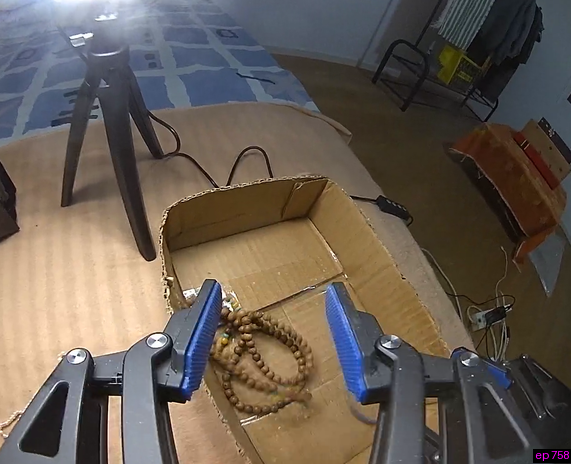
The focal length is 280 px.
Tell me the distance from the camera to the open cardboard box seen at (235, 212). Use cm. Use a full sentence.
The open cardboard box seen at (235, 212) sits about 24.4 centimetres away.

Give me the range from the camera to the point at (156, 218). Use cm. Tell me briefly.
Around 25.6 centimetres.

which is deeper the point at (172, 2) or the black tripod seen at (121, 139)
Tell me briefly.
That would be the point at (172, 2).

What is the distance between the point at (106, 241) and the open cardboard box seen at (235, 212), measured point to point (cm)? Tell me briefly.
Roughly 12.9 centimetres.

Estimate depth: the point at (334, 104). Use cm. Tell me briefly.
122.2 centimetres from the camera.

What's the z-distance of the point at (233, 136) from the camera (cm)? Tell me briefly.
It's roughly 35.4 centimetres from the lens.

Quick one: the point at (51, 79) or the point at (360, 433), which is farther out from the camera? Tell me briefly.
The point at (51, 79) is deeper.

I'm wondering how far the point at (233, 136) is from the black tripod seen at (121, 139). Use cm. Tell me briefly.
~20.2 centimetres

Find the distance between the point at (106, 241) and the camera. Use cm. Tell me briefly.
About 22.4 centimetres.

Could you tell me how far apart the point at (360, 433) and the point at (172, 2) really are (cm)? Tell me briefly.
Approximately 133.2 centimetres.

